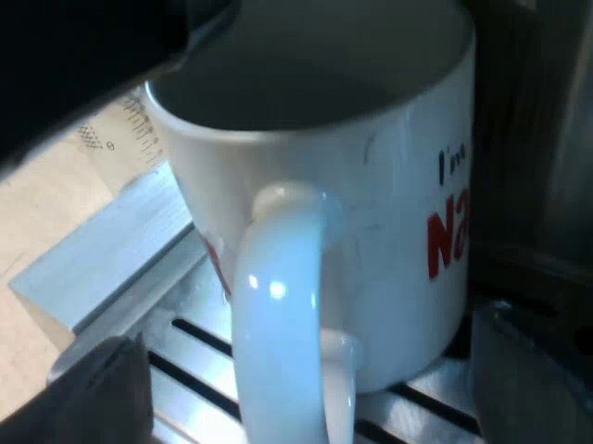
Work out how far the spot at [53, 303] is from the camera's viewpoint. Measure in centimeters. 23.3 centimeters
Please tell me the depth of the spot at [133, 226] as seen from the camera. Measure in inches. 10.3 inches
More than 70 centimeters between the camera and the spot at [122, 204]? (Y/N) N
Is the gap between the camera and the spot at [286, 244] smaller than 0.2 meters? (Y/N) Y
